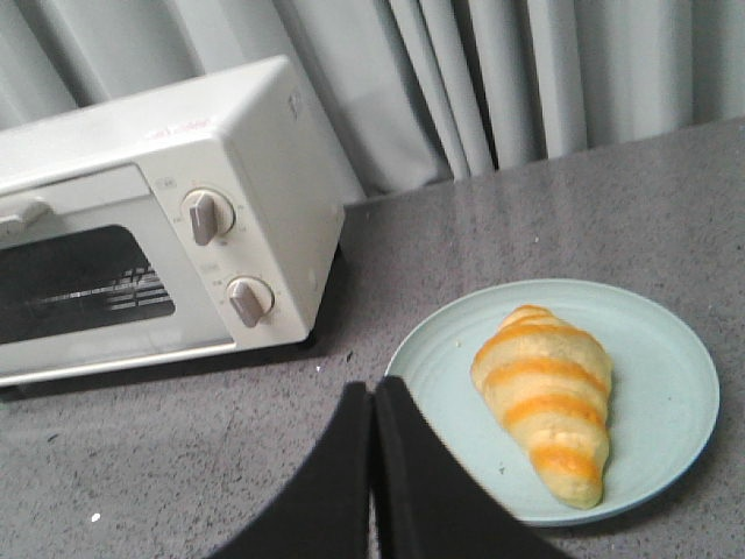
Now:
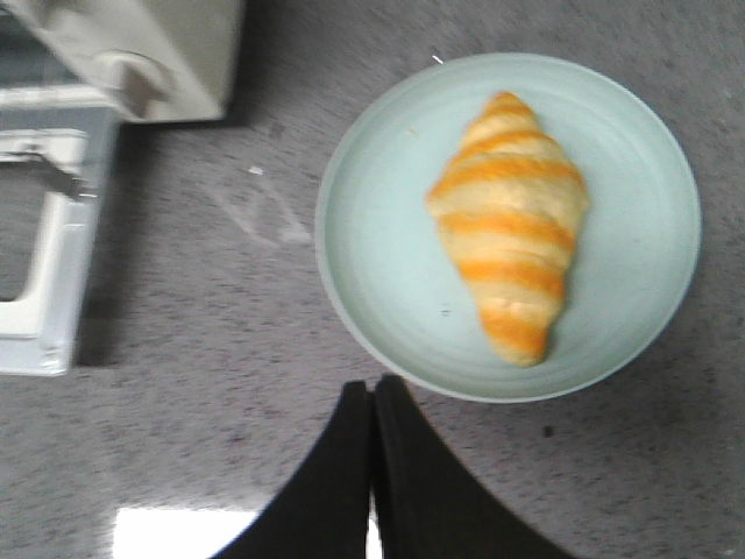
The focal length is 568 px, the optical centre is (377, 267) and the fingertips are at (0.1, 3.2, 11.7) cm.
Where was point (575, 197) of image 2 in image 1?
[596, 353]
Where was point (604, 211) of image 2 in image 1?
[632, 381]
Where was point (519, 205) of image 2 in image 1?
[545, 353]
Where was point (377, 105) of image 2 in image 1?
[429, 319]
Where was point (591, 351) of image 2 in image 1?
[650, 486]
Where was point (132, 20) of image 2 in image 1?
[257, 250]
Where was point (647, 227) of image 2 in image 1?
[674, 386]
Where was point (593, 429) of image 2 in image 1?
out of view
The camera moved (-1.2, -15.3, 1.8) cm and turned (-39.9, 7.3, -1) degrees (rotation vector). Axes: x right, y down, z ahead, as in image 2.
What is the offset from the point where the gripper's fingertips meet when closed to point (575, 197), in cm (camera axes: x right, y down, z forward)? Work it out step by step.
Match in image 1: (596, 353)
Lens distortion: small
With the camera's turn undone = (596, 353) rotated by (39.9, -7.3, 1) degrees = (542, -69)
Parallax in y = -69 - 197 = -266 px
Pixels from centre = -69 - 267 = -336 px
Depth = (focal length * move down - pixels from centre * move ahead) / parallax = (568 * (-15.3) - (-336) * 1.8) / (-266) = (-8690.4 - (-604.8)) / (-266) = -8085.6 / (-266) = 30.4 cm
Right of the camera = (x - centre x) * depth / focal length = (575 - 377) * 30.4 / 568 = 10.6 cm
Down from the camera = (y - centre y) * depth / focal length = (197 - 267) * 30.4 / 568 = -3.7 cm
From the fingertips = (right, down, depth) - fingertips = (10.6, -3.7, 30.4) - (0.1, 3.2, 11.7) = (10.5, -6.9, 18.7) cm
Between the fingers? no
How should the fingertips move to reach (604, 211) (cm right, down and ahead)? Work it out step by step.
Match in image 1: (632, 381)
Lens distortion: small
With the camera's turn undone = (632, 381) rotated by (39.9, -7.3, 1) degrees = (571, -33)
Parallax in y = -33 - 211 = -244 px
Pixels from centre = -33 - 267 = -300 px
Depth = (focal length * move down - pixels from centre * move ahead) / parallax = (568 * (-15.3) - (-300) * 1.8) / (-244) = (-8690.4 - (-540)) / (-244) = -8150.4 / (-244) = 33.4 cm
Right of the camera = (x - centre x) * depth / focal length = (604 - 377) * 33.4 / 568 = 13.3 cm
Down from the camera = (y - centre y) * depth / focal length = (211 - 267) * 33.4 / 568 = -3.3 cm
From the fingertips = (right, down, depth) - fingertips = (13.3, -3.3, 33.4) - (0.1, 3.2, 11.7) = (13.2, -6.5, 21.7) cm
Between the fingers? no
